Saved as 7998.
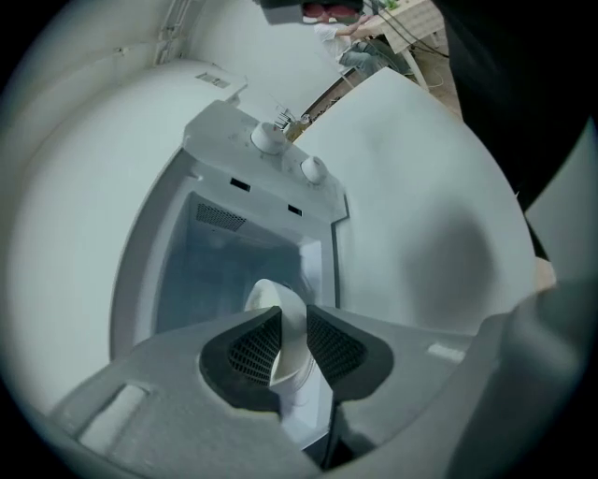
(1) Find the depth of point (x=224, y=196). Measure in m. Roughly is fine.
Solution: 0.13
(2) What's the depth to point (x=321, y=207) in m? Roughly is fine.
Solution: 0.20
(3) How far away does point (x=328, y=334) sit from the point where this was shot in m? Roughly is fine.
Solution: 0.08
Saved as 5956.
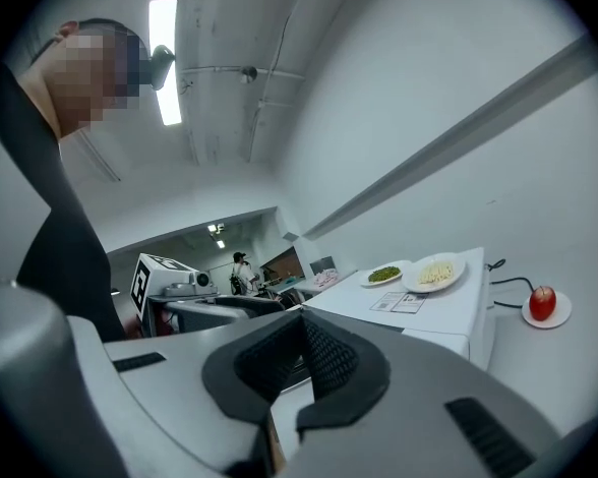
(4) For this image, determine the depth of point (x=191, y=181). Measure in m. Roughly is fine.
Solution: 2.20
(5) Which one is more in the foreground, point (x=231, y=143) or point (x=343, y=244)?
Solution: point (x=343, y=244)
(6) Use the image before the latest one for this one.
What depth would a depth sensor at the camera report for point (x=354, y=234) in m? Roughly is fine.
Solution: 0.22
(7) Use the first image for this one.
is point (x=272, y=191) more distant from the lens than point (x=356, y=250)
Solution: Nope.
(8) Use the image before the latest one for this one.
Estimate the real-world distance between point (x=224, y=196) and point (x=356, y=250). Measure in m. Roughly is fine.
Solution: 0.19
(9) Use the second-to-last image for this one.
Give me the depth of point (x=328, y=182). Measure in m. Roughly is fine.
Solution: 0.21
